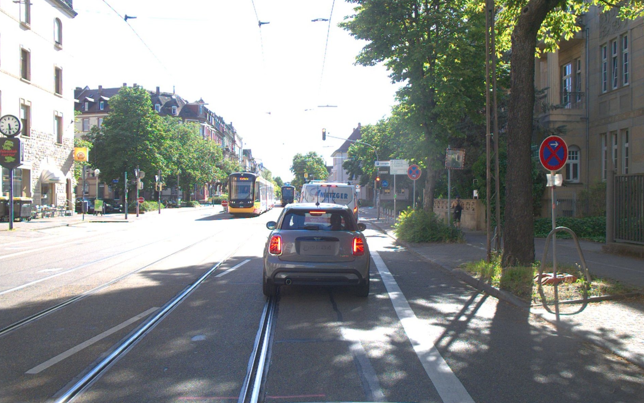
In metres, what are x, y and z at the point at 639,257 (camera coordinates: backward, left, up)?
(-13.24, -7.70, -1.31)

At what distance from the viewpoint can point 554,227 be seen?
70.3 feet

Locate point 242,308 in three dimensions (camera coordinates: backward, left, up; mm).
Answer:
(-7681, 1110, -1431)

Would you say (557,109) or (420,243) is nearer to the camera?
(420,243)

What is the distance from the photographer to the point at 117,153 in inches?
2467

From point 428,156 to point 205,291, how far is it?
45.7 feet

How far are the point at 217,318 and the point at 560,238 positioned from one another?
638 inches

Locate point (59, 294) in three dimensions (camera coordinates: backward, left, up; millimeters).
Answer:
(-8874, 4234, -1429)

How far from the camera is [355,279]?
8220 millimetres

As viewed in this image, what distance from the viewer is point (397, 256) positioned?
610 inches

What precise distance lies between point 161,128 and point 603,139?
5498 cm

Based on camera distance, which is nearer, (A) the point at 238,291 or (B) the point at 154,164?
(A) the point at 238,291

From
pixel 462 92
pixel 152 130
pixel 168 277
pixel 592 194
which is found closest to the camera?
pixel 168 277

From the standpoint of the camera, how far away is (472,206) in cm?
2652

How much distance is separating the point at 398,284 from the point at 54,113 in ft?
122

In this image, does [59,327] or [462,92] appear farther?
[462,92]

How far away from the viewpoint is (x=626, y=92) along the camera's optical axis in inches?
941

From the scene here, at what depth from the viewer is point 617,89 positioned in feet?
80.6

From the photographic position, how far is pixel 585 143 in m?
27.1

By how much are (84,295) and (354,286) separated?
437 cm

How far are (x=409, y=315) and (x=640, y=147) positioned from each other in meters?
20.1

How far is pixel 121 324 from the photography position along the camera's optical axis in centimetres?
674

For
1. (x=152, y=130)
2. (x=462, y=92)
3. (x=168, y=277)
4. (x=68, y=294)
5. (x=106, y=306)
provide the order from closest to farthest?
(x=106, y=306)
(x=68, y=294)
(x=168, y=277)
(x=462, y=92)
(x=152, y=130)
